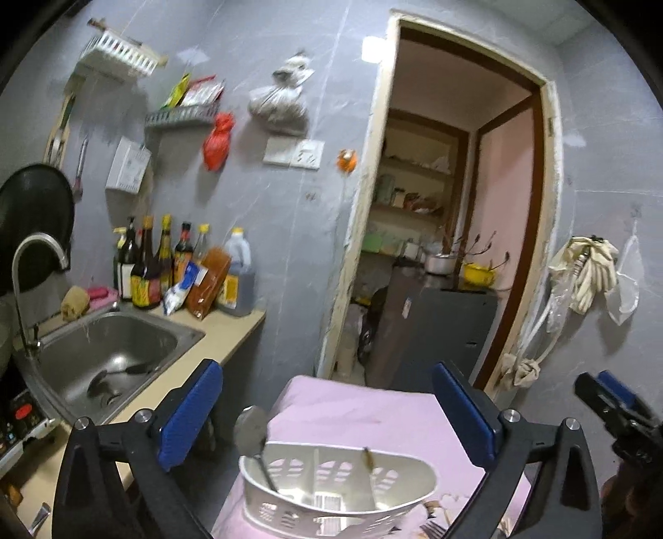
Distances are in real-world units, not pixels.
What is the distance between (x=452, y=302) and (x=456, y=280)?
28.4cm

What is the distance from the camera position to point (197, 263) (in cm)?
71.8

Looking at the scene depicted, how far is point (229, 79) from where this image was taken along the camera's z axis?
2.025 ft

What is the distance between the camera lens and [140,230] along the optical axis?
60.8 centimetres

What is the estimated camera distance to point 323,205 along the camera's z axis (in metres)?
0.719

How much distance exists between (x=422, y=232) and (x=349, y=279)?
4.906 feet

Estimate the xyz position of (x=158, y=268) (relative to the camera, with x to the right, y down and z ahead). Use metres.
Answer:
(-0.495, -0.059, 0.627)

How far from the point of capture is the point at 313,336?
32.50 inches

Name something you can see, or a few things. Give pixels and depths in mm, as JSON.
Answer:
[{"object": "white caddy", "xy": [338, 491], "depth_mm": 240}, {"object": "pink desk", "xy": [373, 411], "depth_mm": 438}]

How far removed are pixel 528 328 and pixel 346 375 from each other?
53.11 inches

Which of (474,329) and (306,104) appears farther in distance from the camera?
(474,329)

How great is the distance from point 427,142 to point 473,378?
72.72 inches

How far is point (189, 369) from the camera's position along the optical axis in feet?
1.447

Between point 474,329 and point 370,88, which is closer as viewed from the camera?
point 370,88

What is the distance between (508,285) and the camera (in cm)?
110.3

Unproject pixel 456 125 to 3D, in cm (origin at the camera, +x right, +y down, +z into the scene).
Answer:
(106.0, -135.0, 159.3)

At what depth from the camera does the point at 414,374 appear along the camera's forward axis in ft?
4.080
